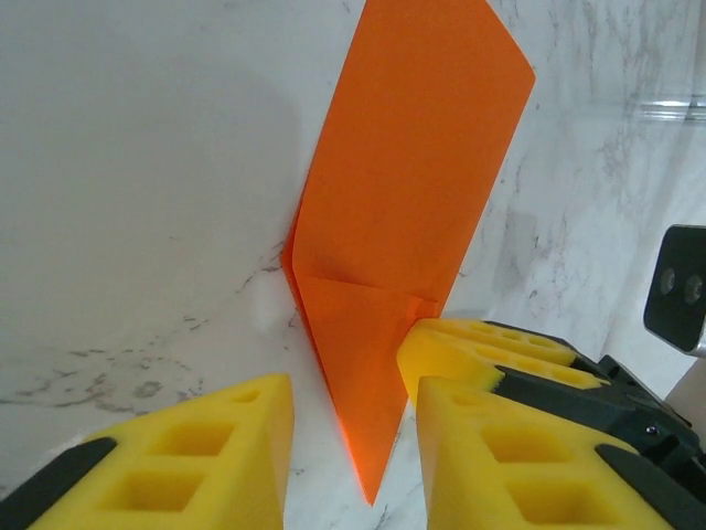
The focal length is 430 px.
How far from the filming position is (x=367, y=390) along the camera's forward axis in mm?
161

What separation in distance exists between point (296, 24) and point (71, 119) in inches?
2.09

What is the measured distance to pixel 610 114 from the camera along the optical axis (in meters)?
0.32

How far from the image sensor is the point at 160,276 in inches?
3.53

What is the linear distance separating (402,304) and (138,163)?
0.11 metres

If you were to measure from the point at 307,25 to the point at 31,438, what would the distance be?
0.337 feet

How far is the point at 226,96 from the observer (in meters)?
0.09

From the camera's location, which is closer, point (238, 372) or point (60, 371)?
point (60, 371)

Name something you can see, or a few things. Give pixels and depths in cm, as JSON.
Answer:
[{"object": "paper", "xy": [409, 188], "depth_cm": 14.8}]

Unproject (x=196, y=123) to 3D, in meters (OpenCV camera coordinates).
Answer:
(-0.031, -0.028, 0.087)

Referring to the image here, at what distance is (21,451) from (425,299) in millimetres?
133

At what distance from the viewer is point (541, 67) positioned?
204mm

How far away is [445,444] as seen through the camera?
7.0 centimetres

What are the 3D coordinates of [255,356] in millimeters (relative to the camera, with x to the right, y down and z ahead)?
(-26, 25, 115)

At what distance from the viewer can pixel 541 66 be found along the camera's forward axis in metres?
0.20

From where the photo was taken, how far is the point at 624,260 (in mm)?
557

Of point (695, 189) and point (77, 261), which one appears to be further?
point (695, 189)

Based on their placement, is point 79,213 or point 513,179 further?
point 513,179
